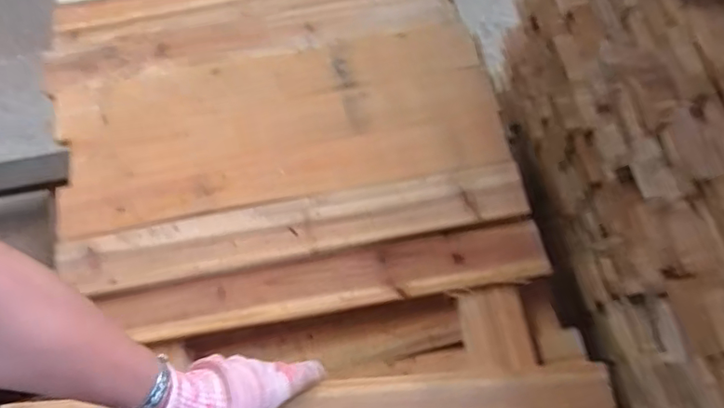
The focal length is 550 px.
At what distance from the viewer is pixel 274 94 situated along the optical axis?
2.133 feet

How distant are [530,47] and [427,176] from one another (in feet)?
1.562

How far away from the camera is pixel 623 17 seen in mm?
609

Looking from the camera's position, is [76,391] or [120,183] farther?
[120,183]

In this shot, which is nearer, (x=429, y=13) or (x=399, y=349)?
(x=399, y=349)

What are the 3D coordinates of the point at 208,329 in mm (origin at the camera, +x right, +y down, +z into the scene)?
(-162, 132, 576)

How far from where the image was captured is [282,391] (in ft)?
1.597

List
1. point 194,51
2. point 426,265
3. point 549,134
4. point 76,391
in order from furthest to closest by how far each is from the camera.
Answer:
point 549,134, point 194,51, point 426,265, point 76,391

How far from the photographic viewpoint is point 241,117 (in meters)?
0.643

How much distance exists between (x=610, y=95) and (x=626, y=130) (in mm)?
54

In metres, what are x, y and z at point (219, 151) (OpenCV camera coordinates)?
(-0.166, -0.061, 0.632)

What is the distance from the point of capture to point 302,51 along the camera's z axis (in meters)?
0.679

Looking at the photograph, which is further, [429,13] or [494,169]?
[429,13]

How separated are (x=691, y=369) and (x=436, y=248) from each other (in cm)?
28.5

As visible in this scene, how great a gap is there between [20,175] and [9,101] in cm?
32.0

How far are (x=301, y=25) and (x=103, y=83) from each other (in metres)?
0.254

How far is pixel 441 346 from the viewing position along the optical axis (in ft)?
2.006

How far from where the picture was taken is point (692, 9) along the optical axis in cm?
48.2

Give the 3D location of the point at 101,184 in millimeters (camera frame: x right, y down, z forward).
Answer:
(-298, -22, 625)

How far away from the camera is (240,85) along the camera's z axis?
2.178ft

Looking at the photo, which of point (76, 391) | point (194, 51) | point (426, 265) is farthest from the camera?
point (194, 51)

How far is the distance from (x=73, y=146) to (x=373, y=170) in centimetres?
35.6

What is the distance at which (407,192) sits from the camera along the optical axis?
60.7 cm
